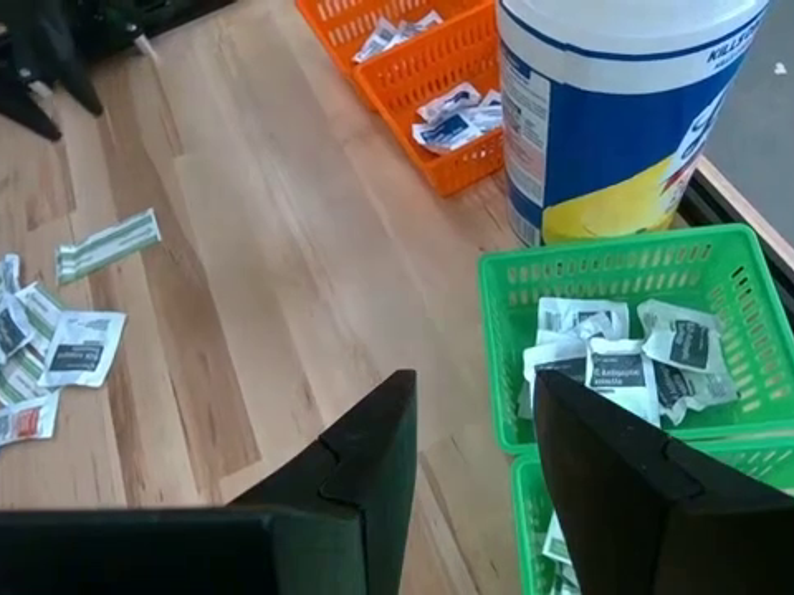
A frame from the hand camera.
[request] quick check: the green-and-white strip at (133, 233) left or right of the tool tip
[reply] Left.
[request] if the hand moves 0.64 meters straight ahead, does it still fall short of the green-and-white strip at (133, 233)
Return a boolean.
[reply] False
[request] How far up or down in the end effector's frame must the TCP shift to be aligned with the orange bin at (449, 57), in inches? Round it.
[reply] Up by 3 inches.
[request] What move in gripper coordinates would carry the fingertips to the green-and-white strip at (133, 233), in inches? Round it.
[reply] Left by 10 inches, then down by 2 inches, then forward by 12 inches.
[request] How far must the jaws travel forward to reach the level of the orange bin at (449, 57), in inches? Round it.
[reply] Around 14 inches.
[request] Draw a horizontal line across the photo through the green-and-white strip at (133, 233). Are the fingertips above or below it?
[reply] Below.
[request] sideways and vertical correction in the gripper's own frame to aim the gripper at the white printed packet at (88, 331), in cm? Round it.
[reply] Left by 26 centimeters, then down by 10 centimeters.
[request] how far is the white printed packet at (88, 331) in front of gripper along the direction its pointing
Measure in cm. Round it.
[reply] Around 26 centimeters.
